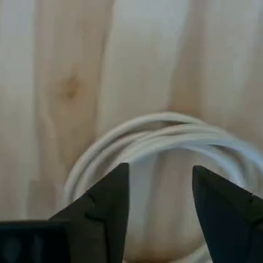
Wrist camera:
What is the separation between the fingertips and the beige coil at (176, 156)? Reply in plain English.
The beige coil at (176, 156) sits 2.5 inches from the gripper's fingertips.
